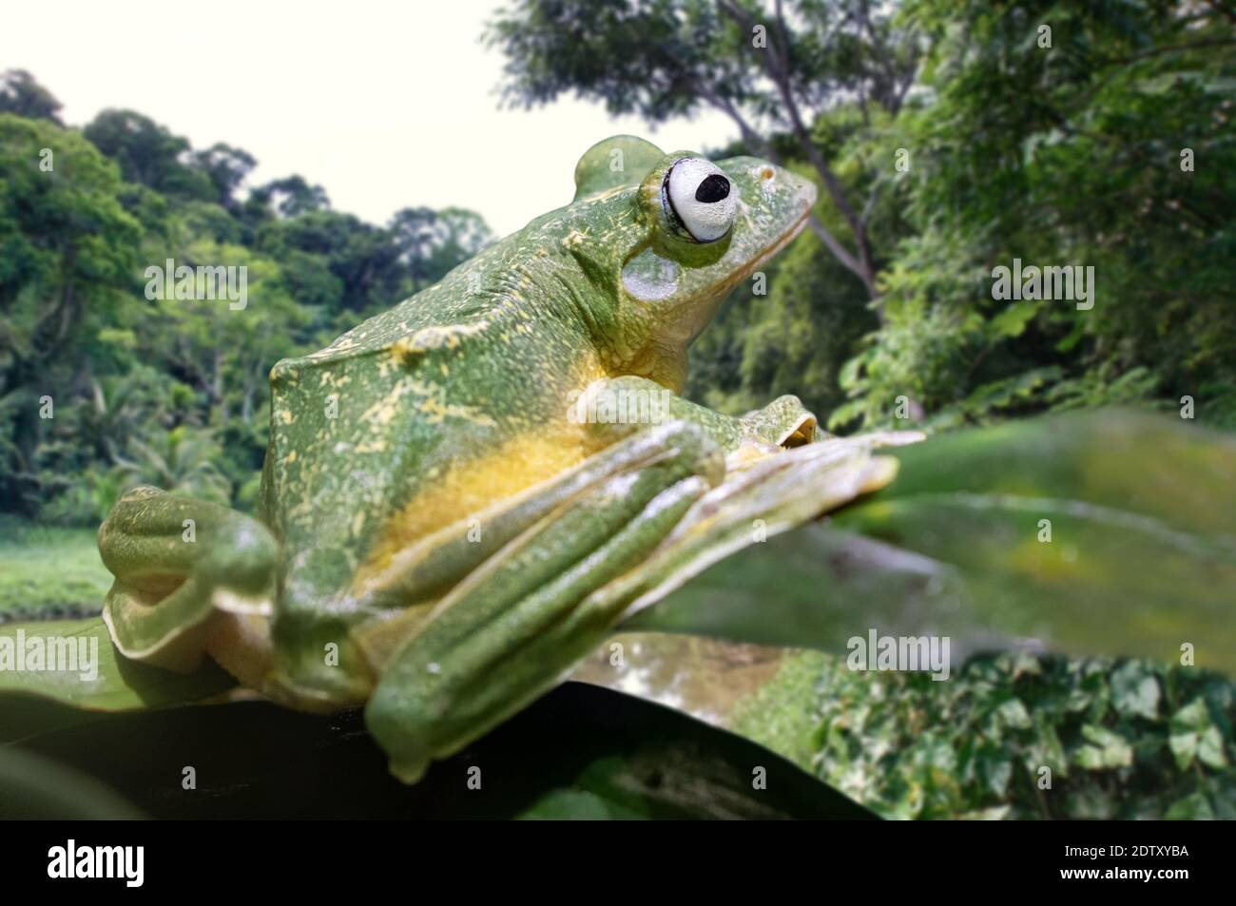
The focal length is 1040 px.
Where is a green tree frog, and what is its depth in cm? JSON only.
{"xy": [494, 470], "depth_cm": 10.9}
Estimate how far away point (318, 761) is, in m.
0.115
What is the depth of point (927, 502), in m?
0.088
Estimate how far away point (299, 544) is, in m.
0.101
